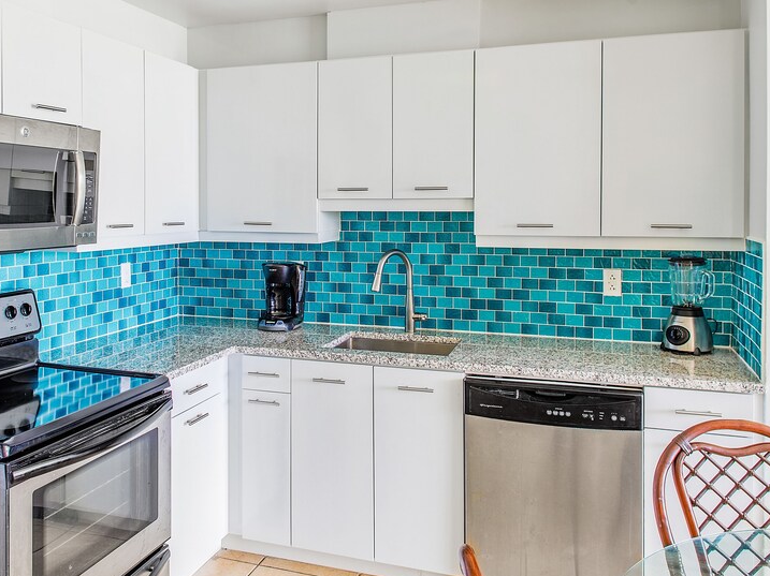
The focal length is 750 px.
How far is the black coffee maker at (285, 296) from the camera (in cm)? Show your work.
Opposite edges: (285, 262), (280, 331)
True size ≈ 32.3 cm
Size in pixels = √((285 − 280)² + (331 − 262)²) = 69 px
Distance = focal length × true size ÷ size in pixels = 750 × 32.3 ÷ 69 = 351.1 cm
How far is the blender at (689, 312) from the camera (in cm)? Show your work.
Opposite edges: (688, 256), (686, 354)
True size ≈ 38.3 cm
Size in pixels = √((688 − 686)² + (354 − 256)²) = 98 px
Distance = focal length × true size ÷ size in pixels = 750 × 38.3 ÷ 98 = 293.1 cm
